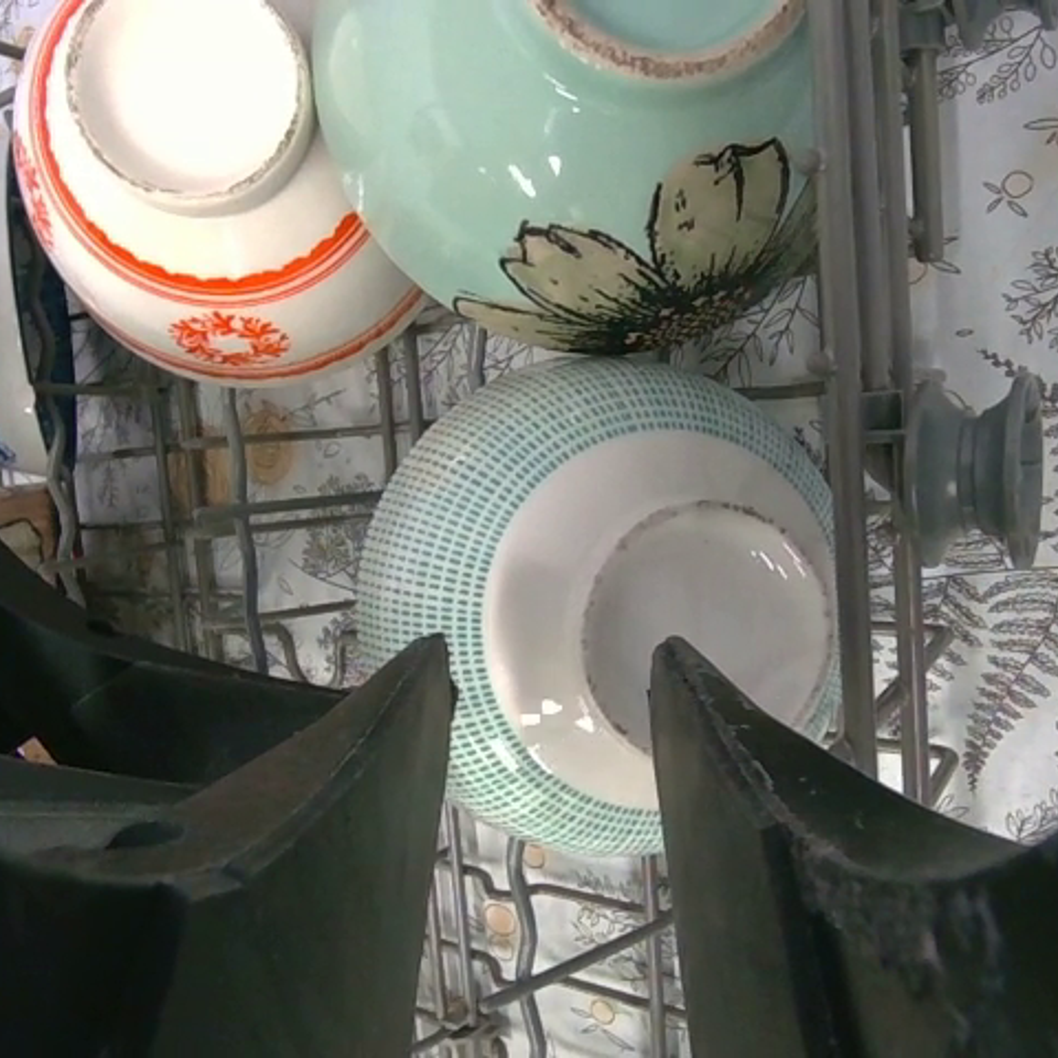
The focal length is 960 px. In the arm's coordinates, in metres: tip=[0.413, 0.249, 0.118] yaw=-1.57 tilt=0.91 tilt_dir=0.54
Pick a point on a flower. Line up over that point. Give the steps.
Flower: at (611, 303)
Going straight down, the gripper lands at: (601, 637)
Gap right in the picture ≈ -0.016 m
Gap up in the picture ≈ 0.059 m
Picture right, in the arm's axes = (cos(yaw), sin(yaw)) = (cos(-1.57), sin(-1.57)) = (0.001, -1.000)
Picture up, in the arm's axes = (-sin(yaw), cos(yaw)) = (1.000, 0.001)
Move = gap right × picture right + gap up × picture up = -0.016 × (0.001, -1.000) + 0.059 × (1.000, 0.001) = (0.059, 0.016) m
Target = tip + move = (0.413, 0.249) + (0.059, 0.016) = (0.472, 0.265) m
Length of the move = √(0.059² + 0.016²) = 0.061 m
Lined up before moving (within 0.02 m)? 0.061 ≥ 0.02, so no
